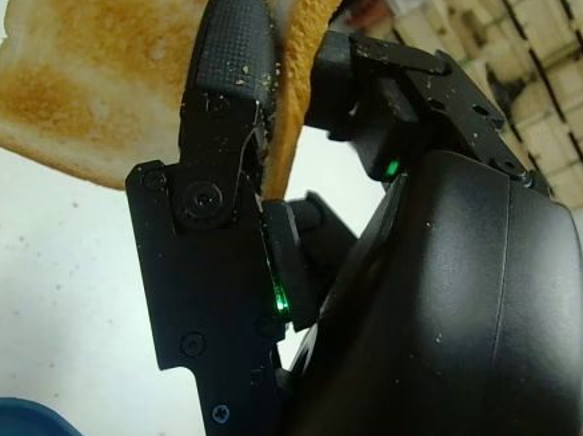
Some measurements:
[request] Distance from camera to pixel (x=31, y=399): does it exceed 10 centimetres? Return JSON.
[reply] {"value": true}
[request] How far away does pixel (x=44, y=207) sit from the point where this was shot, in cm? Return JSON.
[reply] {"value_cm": 20.9}
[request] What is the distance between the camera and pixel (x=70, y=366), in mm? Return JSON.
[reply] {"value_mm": 185}
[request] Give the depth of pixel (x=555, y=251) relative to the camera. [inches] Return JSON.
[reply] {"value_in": 2.8}
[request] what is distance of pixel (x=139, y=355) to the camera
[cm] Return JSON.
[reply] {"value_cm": 20.8}
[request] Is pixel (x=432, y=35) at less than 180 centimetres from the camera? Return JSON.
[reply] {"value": false}
